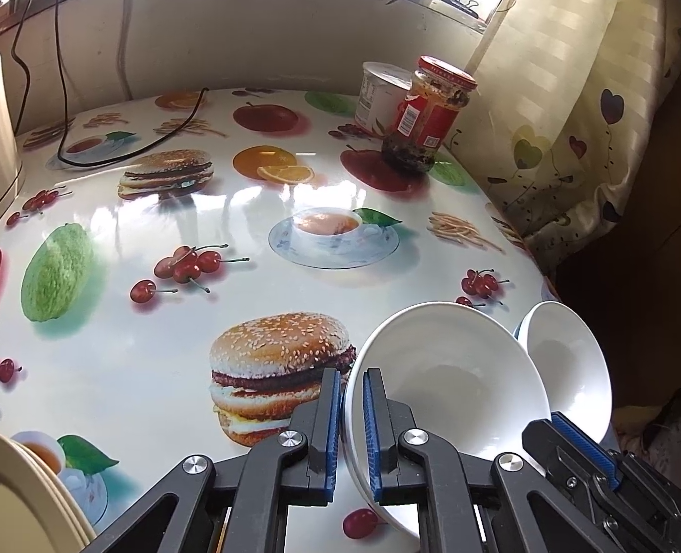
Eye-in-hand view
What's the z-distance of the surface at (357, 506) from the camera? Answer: About 0.135 metres.
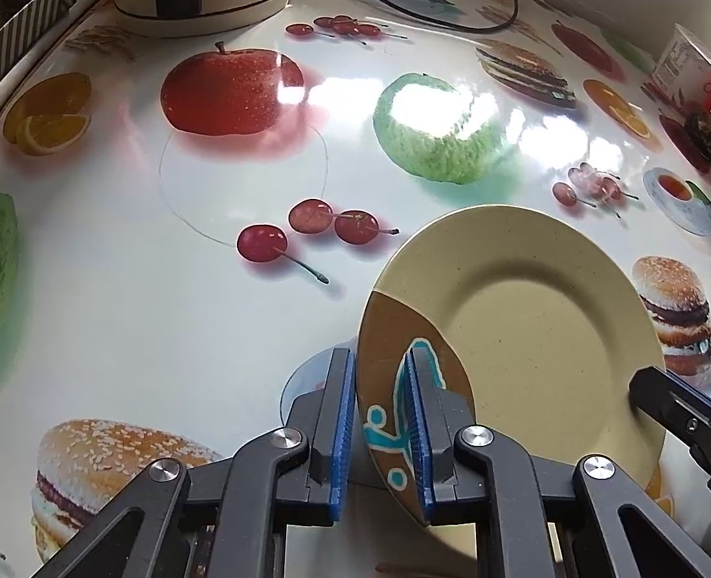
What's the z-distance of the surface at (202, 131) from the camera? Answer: About 0.180 metres.
